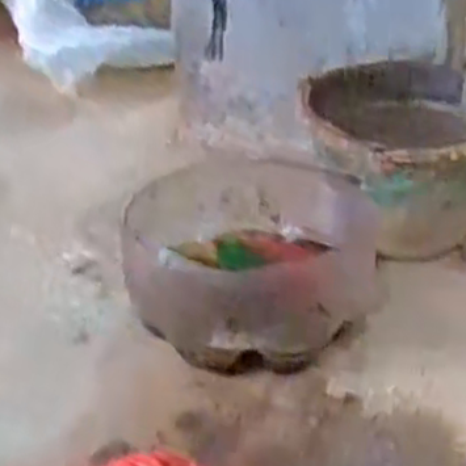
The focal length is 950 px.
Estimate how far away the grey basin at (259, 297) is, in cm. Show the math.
Edges: (122, 264), (376, 264)
Actual span: about 25.9 cm
Span in pixels = 376 - 122 = 254 px
Depth = focal length * actual span / span in pixels = 950 * 25.9 / 254 = 96.9 cm
